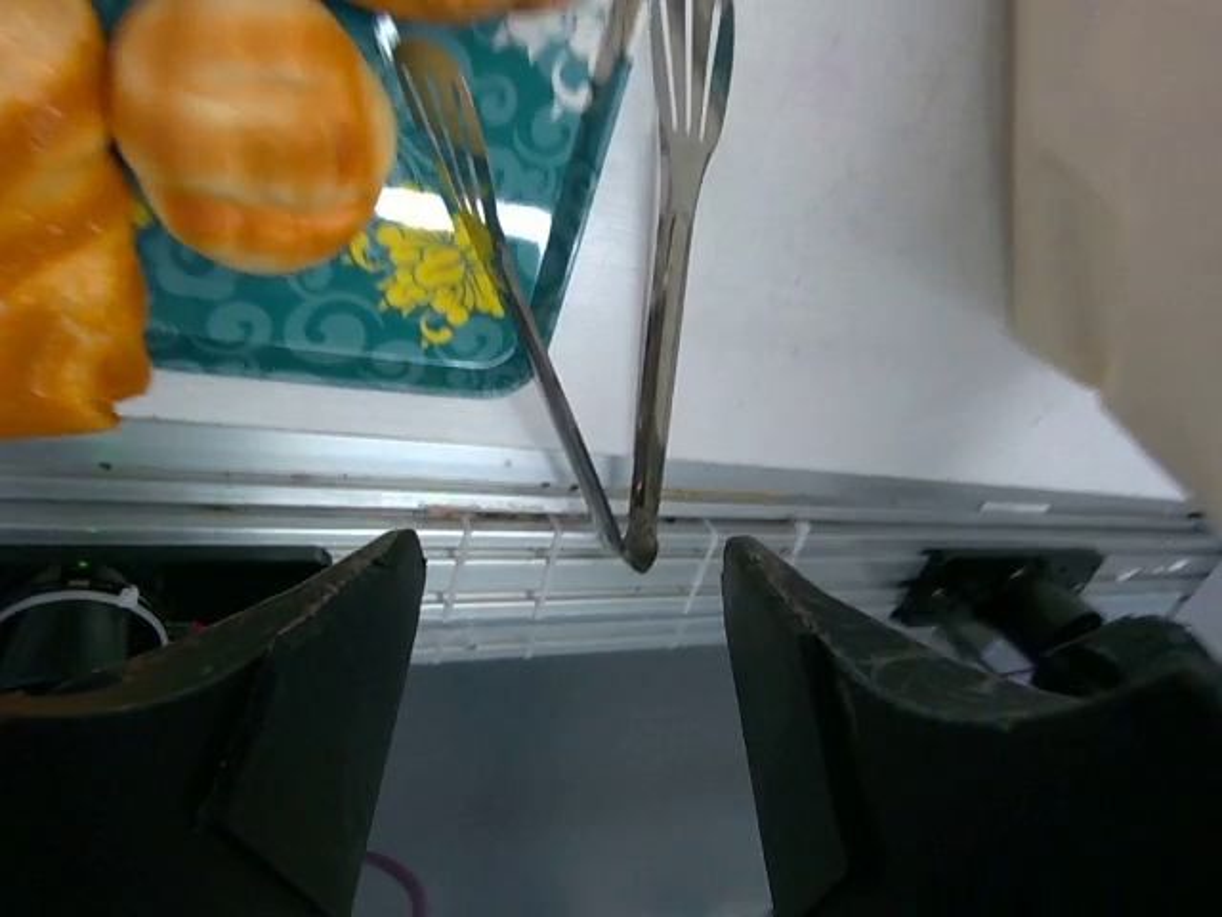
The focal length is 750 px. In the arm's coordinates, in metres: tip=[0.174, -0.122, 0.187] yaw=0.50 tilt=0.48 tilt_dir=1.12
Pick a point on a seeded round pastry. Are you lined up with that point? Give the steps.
Seeded round pastry: at (256, 132)
Spot straight below the gripper: (405, 261)
Offset right in the image ≈ -0.040 m
Offset up in the image ≈ 0.057 m
Image right, in the arm's axes = (cos(yaw), sin(yaw)) = (cos(0.50), sin(0.50)) = (0.878, 0.479)
Image up, in the arm's axes = (-sin(yaw), cos(yaw)) = (-0.479, 0.878)
Move = offset right × image right + offset up × image up = -0.040 × (0.878, 0.479) + 0.057 × (-0.479, 0.878) = (-0.062, 0.031) m
New position = tip + move = (0.174, -0.122) + (-0.062, 0.031) = (0.112, -0.091) m
Distance to move = √((-0.062)² + 0.031²) = 0.069 m
Lined up (within 0.02 m)? 0.069 ≥ 0.02, so no
